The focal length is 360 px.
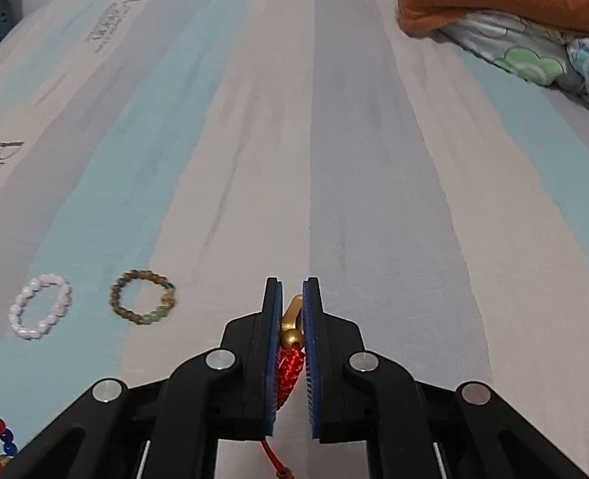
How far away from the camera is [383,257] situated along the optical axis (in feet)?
1.052

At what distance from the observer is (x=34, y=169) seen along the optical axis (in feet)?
1.372

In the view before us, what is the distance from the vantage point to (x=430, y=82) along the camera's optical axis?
51.7cm

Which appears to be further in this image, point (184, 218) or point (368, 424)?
point (184, 218)

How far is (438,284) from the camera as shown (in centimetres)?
30.1

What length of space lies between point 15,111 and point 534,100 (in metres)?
0.983

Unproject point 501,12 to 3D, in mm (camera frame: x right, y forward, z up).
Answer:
(386, 490, 407)

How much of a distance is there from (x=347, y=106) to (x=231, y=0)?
51.1 centimetres

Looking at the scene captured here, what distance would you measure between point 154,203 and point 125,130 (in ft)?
0.550

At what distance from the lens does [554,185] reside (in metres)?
0.370

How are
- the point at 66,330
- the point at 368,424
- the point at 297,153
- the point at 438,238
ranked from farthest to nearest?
the point at 297,153 > the point at 438,238 > the point at 66,330 > the point at 368,424

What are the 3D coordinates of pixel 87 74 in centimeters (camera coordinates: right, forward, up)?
(-41.9, 58.5, 32.0)

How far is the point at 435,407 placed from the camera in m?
0.068

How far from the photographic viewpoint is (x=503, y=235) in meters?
0.328

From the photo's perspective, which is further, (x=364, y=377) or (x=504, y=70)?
(x=504, y=70)

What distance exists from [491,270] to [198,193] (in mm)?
308

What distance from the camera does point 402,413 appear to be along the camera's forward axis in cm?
6.1
